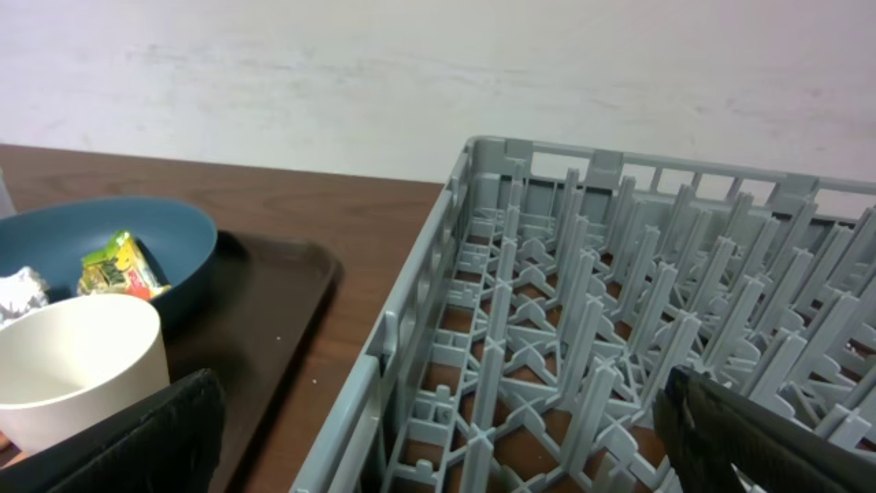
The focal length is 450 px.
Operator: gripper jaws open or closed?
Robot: Open
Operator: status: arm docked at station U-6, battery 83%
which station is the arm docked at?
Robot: U-6
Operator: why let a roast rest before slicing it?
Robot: Resting helps the meat hold on to its juices when it's cut.
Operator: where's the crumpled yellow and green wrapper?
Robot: It's in the blue bowl, next to the white cup.
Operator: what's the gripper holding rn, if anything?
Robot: Nothing
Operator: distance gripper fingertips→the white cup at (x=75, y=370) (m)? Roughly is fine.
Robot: I estimate 0.24 m.
